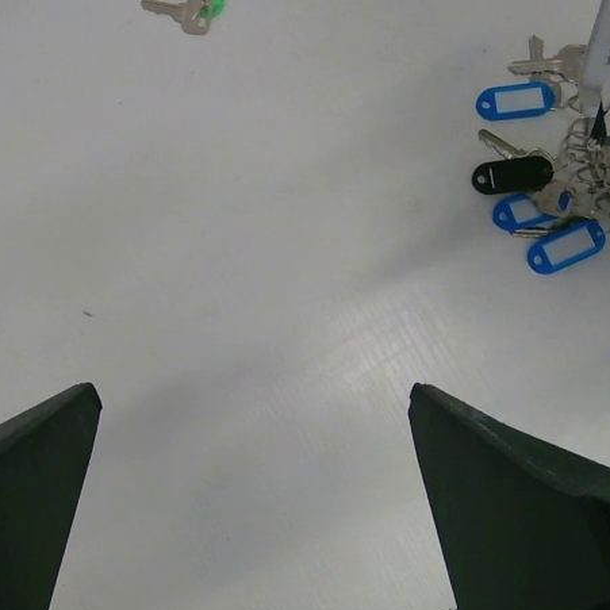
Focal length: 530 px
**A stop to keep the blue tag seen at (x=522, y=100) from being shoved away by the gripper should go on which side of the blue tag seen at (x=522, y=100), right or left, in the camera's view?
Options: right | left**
right

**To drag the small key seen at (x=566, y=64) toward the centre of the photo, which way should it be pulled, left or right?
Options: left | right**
left

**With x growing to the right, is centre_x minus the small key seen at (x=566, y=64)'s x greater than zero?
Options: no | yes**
no

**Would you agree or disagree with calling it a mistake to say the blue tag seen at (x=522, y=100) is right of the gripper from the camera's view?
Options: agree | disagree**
disagree

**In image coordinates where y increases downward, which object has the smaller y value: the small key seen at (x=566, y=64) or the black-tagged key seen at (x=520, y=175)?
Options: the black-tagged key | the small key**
the small key

